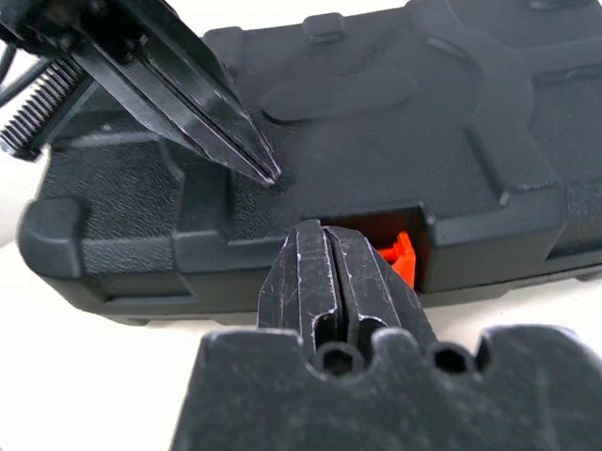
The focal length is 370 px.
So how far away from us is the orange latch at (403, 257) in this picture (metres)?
0.119 metres
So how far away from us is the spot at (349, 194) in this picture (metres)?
0.124 metres
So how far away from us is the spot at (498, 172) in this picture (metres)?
0.121 metres
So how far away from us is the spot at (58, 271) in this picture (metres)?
0.125 metres
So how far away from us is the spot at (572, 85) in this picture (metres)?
0.143 metres
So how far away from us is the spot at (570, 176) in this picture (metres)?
0.119 metres
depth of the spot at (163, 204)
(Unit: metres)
0.130 metres
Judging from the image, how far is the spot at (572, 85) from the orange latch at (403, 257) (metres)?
0.098 metres
